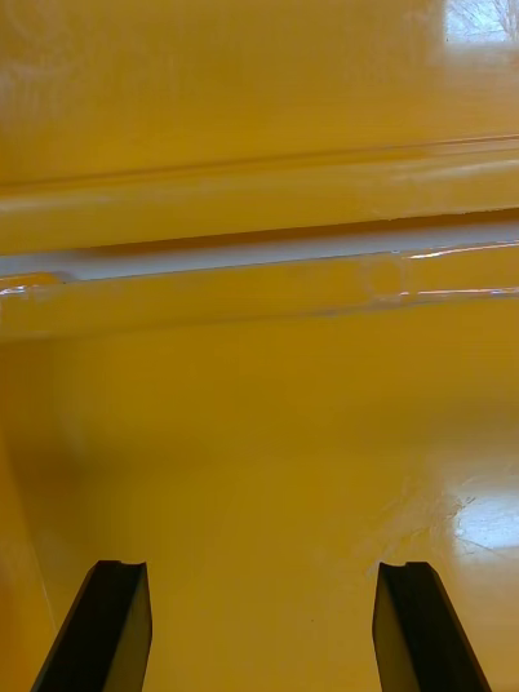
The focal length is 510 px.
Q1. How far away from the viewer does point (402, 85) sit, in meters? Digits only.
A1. 0.178

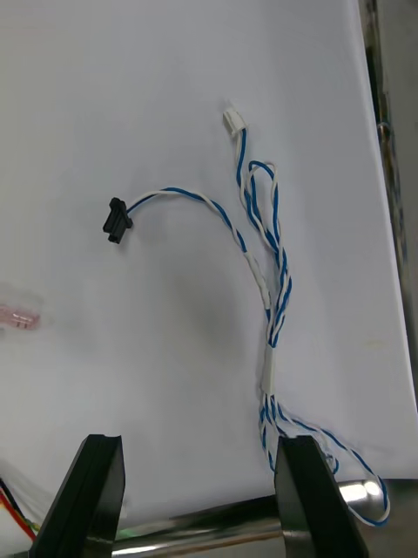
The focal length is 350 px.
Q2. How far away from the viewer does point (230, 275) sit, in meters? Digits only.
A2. 0.122

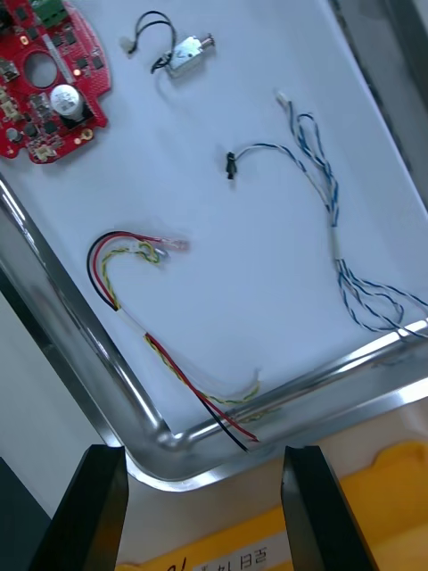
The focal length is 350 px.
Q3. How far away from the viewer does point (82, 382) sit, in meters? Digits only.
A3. 0.222

